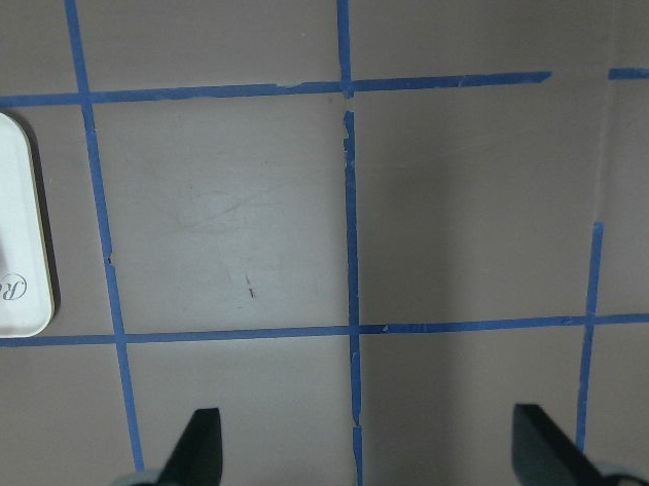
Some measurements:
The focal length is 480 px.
Find the depth of pixel x=201, y=86. Use cm. Roughly is fine. Just the number. 44
Tell me the distance from the viewpoint to pixel x=622, y=52. Use cm. Roughly is fine. Just the number. 43
Report the depth value at pixel x=497, y=62. Use cm. Roughly is fine. Just the number. 43
If I'm looking through this camera, how far away is pixel x=299, y=103 in cm? Roughly is fine. Just the number. 44
Estimate, in the real 3D scene, the distance from pixel x=299, y=103 to pixel x=201, y=86. Use cm. Roughly is fine. Just the number. 9
What is the distance between the camera and pixel x=183, y=321 in cm? Roughly is fine. Just the number. 49
How far is pixel x=621, y=144 from where the picture was taken in cm? Roughly is fine. Just the number. 45
